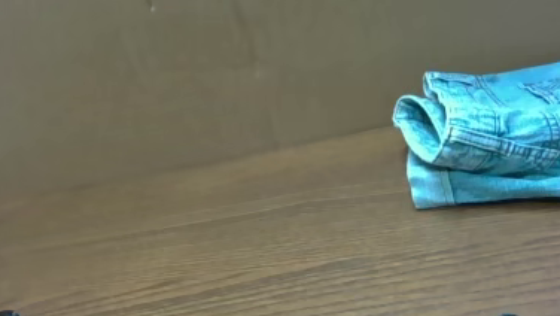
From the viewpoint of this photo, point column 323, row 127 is 0.634 metres away.
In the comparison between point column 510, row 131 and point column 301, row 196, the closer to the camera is point column 510, row 131.
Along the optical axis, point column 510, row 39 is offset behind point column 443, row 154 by 0.152 metres.
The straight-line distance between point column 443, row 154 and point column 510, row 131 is 0.054 metres.
